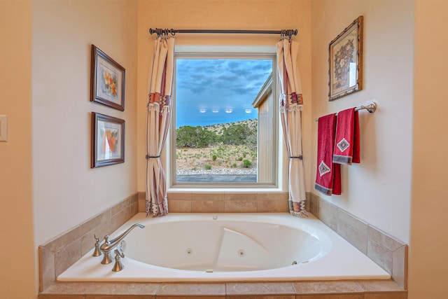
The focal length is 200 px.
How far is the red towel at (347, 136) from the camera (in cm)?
135.1
